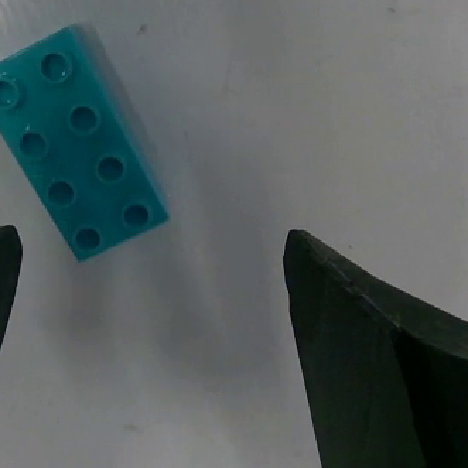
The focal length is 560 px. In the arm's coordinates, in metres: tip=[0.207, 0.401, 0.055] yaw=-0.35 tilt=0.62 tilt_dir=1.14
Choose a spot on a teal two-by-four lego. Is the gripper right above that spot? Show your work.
Teal two-by-four lego: at (71, 146)
Where the gripper would land: (149, 221)
Gap right in the image ≈ -0.021 m
Gap up in the image ≈ 0.023 m
Image right, in the arm's axes = (cos(yaw), sin(yaw)) = (cos(-0.35), sin(-0.35)) = (0.939, -0.343)
Image up, in the arm's axes = (-sin(yaw), cos(yaw)) = (0.343, 0.939)
Move = gap right × image right + gap up × image up = -0.021 × (0.939, -0.343) + 0.023 × (0.343, 0.939) = (-0.012, 0.029) m
Target = tip + move = (0.207, 0.401) + (-0.012, 0.029) = (0.195, 0.430) m
Length of the move = √((-0.012)² + 0.029²) = 0.031 m
Lined up (within 0.02 m)? 0.031 ≥ 0.02, so no
